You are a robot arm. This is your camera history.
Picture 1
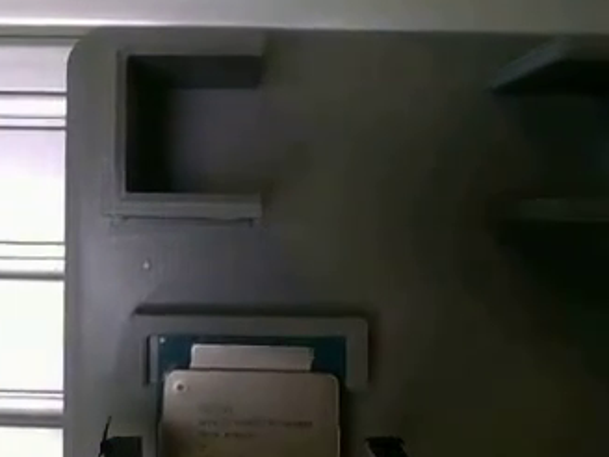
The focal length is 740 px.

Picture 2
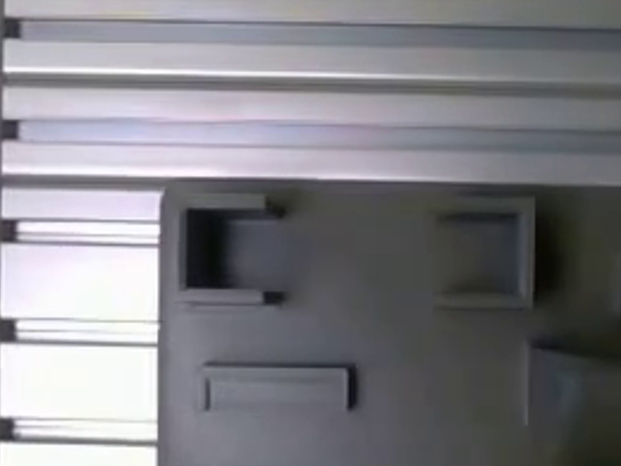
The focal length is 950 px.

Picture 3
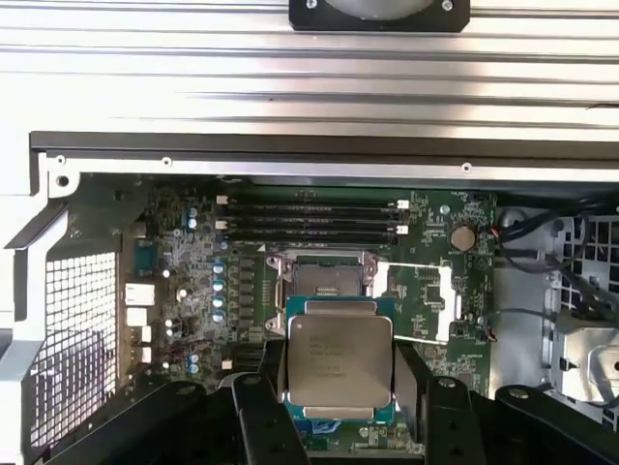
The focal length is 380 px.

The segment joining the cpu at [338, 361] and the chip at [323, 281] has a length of 16.9 centimeters.
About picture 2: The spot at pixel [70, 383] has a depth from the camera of 38.1 centimeters.
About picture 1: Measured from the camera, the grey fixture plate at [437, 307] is 19.3 centimeters away.
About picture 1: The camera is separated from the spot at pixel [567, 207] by 16.0 centimeters.
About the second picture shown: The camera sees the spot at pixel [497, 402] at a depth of 35.6 centimeters.
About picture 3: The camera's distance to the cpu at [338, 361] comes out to 15.8 centimeters.
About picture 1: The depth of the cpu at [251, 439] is 17.3 centimeters.
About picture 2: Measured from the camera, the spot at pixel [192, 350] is 36.8 centimeters away.
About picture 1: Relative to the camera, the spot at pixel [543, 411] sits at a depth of 19.8 centimeters.
